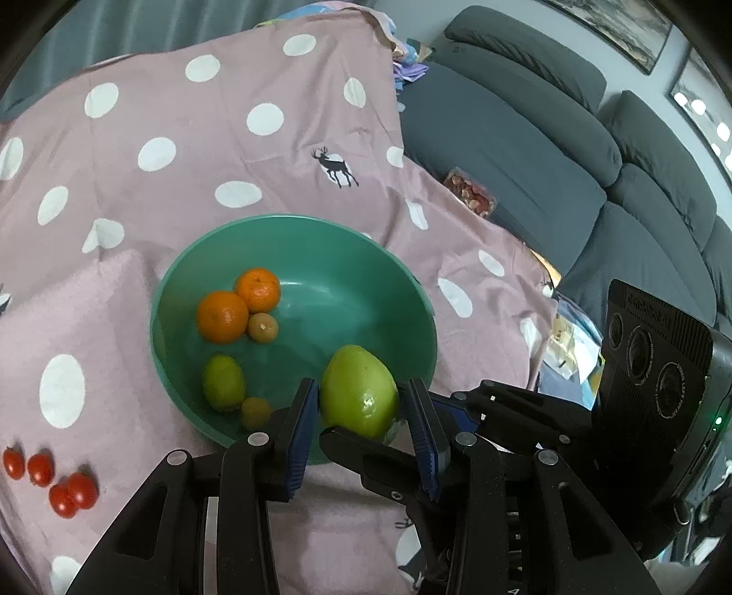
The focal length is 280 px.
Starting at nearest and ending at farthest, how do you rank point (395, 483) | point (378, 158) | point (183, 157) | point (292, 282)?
point (395, 483), point (292, 282), point (183, 157), point (378, 158)

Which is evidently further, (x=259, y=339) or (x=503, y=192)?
(x=503, y=192)

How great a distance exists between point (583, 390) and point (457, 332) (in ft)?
1.11

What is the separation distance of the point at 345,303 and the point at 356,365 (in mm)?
176

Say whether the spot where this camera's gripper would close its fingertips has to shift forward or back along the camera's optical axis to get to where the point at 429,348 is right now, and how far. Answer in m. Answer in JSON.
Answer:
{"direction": "forward", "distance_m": 0.074}

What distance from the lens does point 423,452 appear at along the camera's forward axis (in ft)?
0.26

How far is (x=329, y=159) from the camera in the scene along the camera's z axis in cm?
45.2

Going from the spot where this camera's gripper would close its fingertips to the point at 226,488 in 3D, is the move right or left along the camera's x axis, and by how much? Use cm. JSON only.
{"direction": "left", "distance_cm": 3.5}

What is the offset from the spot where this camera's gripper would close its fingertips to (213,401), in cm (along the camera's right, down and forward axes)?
(-10.6, 2.8, 4.3)

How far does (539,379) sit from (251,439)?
460 millimetres

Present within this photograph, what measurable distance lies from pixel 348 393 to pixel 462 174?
0.59 meters

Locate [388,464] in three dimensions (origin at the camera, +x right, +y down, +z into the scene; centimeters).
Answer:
(0.9, 5.5, 9.1)

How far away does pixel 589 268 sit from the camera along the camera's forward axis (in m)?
0.57

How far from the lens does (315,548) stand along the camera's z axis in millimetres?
147

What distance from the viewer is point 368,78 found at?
43.5cm

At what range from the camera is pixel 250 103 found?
37.5 centimetres

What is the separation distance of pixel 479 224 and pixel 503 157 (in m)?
0.21

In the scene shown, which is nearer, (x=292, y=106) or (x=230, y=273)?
(x=230, y=273)

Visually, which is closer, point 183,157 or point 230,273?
point 230,273

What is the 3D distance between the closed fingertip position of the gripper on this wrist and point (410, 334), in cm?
11.5

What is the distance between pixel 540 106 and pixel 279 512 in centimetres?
98.4

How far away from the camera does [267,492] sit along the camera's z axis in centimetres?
6.5

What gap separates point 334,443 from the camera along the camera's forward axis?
10.1cm

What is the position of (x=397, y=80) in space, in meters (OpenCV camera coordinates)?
(0.089, -0.605, 0.544)

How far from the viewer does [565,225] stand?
1.782ft

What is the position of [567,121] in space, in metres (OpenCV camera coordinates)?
(0.587, -0.550, 0.503)

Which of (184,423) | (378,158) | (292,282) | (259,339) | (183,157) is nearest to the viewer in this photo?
(184,423)
